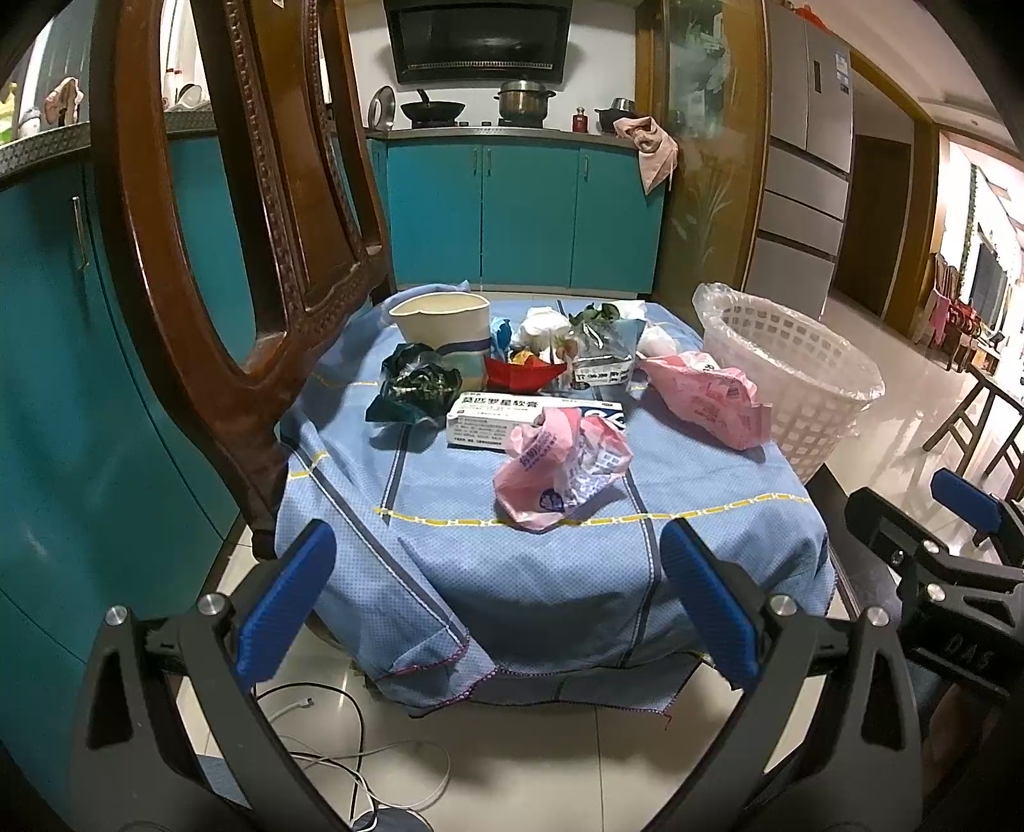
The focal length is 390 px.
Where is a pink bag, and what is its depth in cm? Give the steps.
Pixel: (567, 457)
Edge pixels: (529, 424), (585, 502)
Span in pixels = √((585 − 529)² + (502 − 424)²) = 96 px
True span ≈ 5.9 cm
Distance from the camera = focal length × true span / span in pixels = 390 × 5.9 / 96 = 24.0 cm
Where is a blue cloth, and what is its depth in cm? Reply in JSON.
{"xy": [446, 602], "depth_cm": 21.7}
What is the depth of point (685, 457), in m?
0.28
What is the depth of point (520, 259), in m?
1.74
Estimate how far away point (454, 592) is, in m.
0.21
